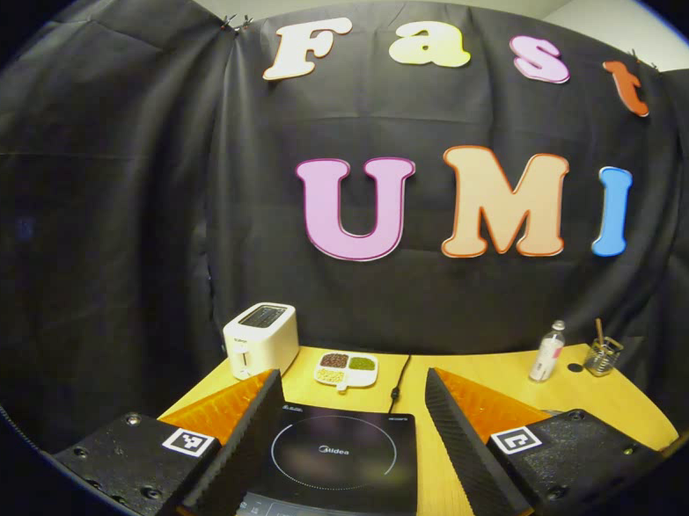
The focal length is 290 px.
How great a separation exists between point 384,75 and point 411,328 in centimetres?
81.2

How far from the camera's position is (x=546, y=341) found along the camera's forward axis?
0.535m

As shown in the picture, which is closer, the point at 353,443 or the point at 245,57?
the point at 353,443

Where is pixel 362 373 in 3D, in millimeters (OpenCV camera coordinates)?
(44, 329, 651)

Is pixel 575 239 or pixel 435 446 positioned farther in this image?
pixel 575 239

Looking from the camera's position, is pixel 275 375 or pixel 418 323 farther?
pixel 418 323

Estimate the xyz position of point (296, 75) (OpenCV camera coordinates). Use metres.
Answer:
(-0.148, -0.618, 0.664)

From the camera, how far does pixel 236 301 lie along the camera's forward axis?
84.9 cm

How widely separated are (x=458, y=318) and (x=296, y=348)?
18.32 inches

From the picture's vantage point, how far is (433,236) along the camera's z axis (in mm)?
683

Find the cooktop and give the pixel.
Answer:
(335, 464)

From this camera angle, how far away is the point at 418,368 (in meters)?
0.687

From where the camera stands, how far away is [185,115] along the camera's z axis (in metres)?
0.641

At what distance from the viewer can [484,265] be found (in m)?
0.672

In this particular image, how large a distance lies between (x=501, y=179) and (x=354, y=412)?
2.246ft

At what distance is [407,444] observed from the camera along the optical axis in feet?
1.177

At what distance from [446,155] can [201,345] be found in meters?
0.988

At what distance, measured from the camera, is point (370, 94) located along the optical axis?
634 millimetres
